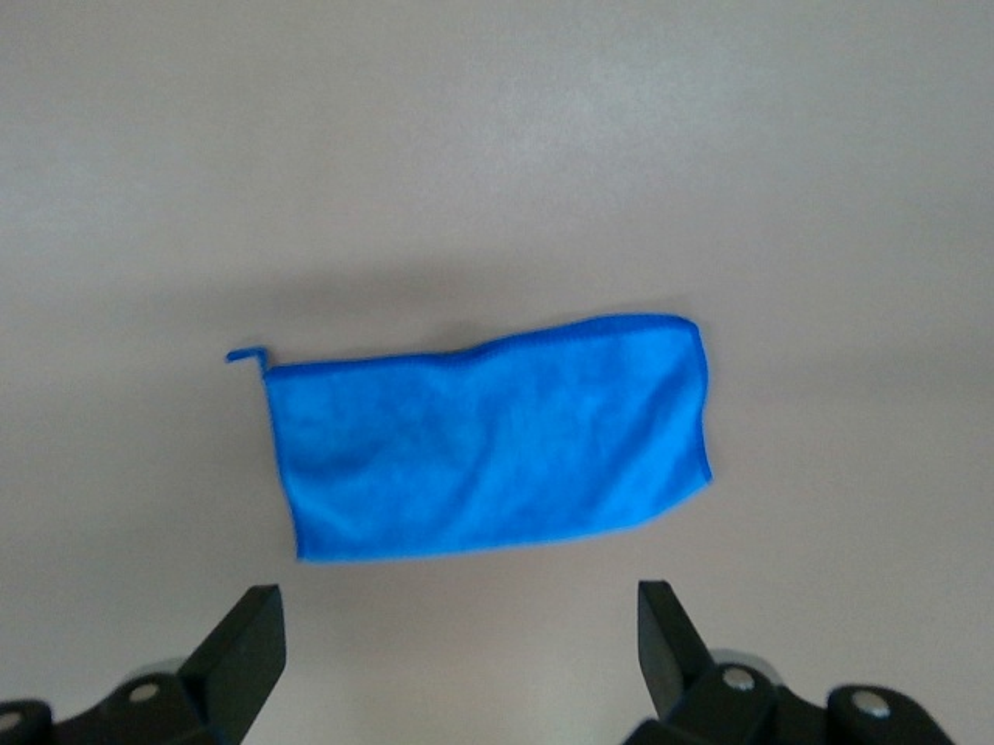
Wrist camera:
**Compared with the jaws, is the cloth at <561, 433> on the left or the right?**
Right, that's it.

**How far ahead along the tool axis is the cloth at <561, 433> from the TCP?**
23.4 centimeters along the approach axis.

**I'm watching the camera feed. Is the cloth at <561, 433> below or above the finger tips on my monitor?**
The cloth at <561, 433> appears above the finger tips in the image.

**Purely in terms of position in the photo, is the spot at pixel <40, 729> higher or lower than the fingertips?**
The spot at pixel <40, 729> is lower in the photo.

